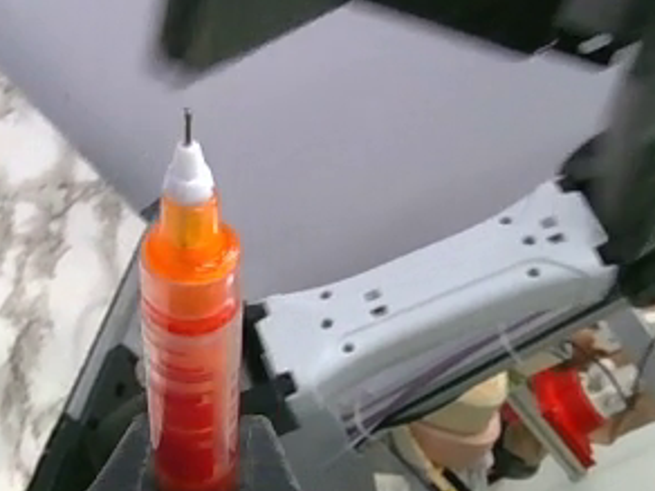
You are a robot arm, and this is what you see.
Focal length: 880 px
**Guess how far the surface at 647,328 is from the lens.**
Looks like 80.2 cm.

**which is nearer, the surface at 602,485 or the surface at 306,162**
The surface at 306,162, it seems.

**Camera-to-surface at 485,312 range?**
Roughly 49.4 cm.

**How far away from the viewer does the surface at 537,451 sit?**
Roughly 181.8 cm from the viewpoint.

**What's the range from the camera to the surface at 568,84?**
75.3 cm, roughly.

